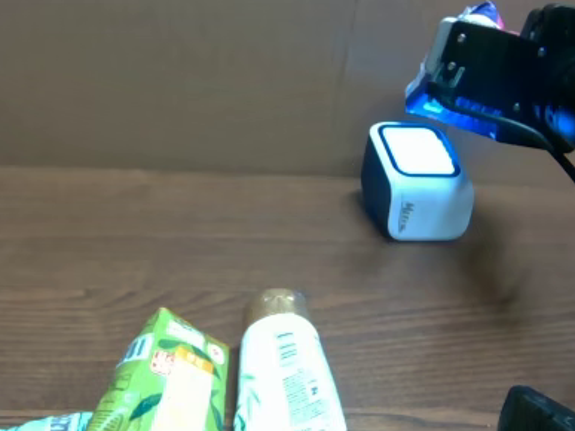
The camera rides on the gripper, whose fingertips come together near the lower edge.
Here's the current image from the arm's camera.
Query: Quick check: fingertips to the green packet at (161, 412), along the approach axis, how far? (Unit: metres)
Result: Roughly 0.109 m ahead of the tips.
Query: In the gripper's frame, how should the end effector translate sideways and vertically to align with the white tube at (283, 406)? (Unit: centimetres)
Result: The sideways and vertical offset from the gripper's axis to the white tube at (283, 406) is 2.6 cm to the right and 12.0 cm down.
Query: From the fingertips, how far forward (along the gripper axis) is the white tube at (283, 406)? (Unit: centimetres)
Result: It's 12.3 cm.
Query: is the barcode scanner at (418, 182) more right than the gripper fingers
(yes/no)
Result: Yes
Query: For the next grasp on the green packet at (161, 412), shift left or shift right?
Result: Looks like left.
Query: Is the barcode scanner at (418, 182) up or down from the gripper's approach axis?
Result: Go down.
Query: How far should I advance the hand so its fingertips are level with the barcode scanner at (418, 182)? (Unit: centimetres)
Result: Around 38.6 cm to go.
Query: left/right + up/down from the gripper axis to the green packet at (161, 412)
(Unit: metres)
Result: You'd move 0.037 m to the left and 0.110 m down.
